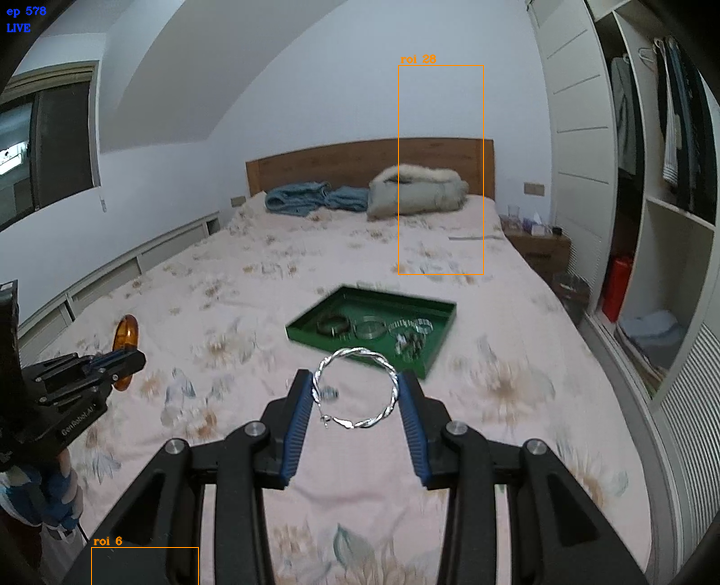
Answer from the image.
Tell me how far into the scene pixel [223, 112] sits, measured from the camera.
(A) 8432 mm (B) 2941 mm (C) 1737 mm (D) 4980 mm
C

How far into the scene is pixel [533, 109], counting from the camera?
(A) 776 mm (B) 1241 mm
B

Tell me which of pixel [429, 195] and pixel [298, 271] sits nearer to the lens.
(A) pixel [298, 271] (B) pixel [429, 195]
A

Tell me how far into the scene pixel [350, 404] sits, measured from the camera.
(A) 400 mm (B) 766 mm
A

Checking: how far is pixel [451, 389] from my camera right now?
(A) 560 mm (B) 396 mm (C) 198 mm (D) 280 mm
B

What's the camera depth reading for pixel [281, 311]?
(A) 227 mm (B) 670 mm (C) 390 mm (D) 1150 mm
B

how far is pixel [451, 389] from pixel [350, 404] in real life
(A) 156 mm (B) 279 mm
A

